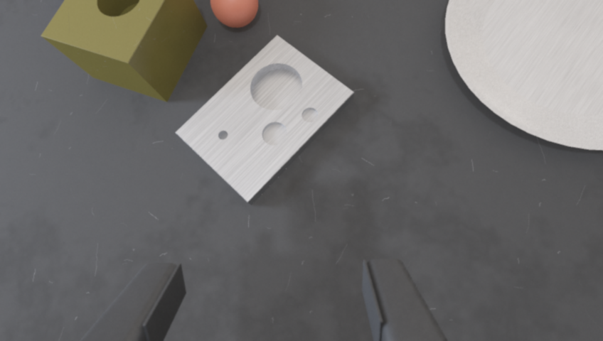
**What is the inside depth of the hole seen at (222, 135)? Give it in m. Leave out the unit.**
0.006

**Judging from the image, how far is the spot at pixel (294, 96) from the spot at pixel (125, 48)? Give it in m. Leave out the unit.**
0.137

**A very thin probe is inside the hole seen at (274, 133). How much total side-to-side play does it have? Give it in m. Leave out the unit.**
0.021

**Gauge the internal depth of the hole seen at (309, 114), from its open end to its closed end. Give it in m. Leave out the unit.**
0.004

